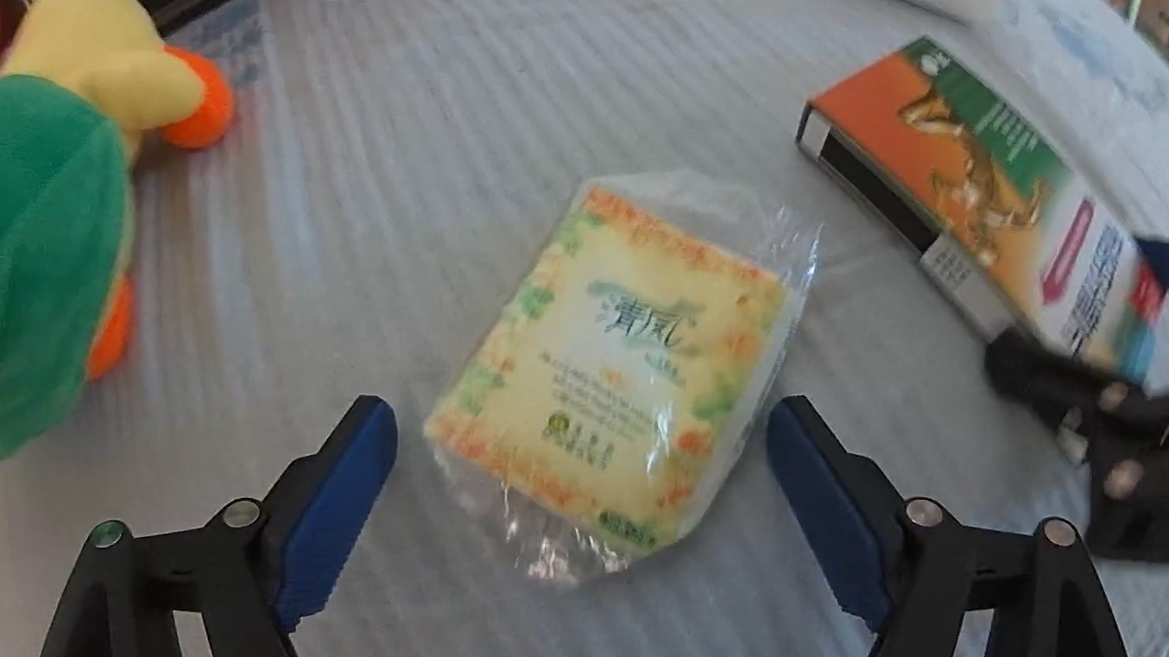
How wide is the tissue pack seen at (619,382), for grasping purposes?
About 6.1 cm
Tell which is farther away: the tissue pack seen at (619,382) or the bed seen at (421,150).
The bed
